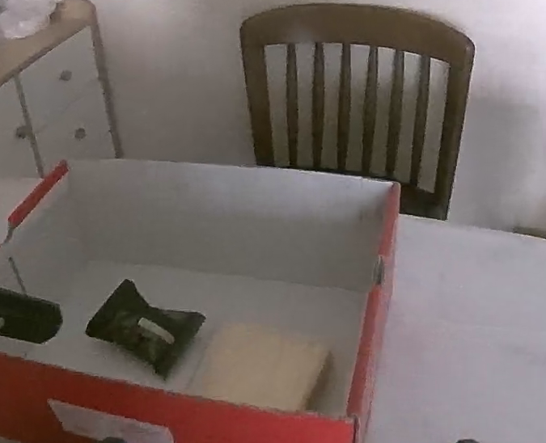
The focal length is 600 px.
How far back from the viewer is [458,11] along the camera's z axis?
3.528 feet

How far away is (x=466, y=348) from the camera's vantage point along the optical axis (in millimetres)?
434

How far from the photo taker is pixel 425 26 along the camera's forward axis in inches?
41.28

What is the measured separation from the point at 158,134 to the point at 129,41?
9.31 inches

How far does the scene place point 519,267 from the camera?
505mm

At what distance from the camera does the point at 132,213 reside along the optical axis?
0.503 m

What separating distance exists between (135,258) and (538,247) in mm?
371

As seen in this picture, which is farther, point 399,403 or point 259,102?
point 259,102

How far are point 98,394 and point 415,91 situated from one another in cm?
98.5

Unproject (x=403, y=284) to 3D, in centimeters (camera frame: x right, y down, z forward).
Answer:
(10.9, 5.1, 49.6)

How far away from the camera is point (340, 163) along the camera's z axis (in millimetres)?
1284

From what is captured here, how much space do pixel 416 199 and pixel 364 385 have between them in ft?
3.120

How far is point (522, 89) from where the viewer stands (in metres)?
1.129

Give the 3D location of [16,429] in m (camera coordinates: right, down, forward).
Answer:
(-0.178, 0.138, 0.370)

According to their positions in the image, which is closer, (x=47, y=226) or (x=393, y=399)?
(x=393, y=399)

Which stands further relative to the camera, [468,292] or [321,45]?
[321,45]

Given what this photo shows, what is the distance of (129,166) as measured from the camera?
0.477m

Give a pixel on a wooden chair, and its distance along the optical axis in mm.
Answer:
[355, 95], 1210 mm
